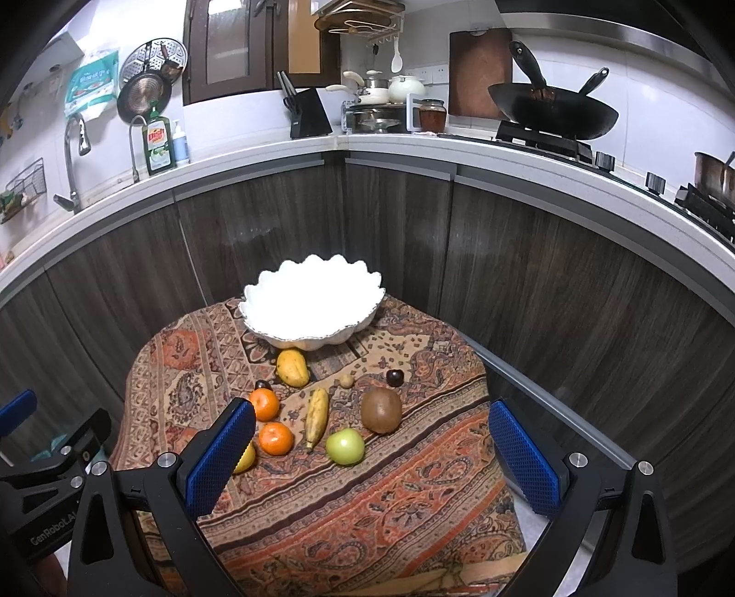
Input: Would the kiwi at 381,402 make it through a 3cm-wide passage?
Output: no
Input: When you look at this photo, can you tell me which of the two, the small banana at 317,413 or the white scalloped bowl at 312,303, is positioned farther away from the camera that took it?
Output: the white scalloped bowl
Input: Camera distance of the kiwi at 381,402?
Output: roughly 35.9cm
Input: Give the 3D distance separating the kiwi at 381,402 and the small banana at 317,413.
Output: roughly 8.9cm
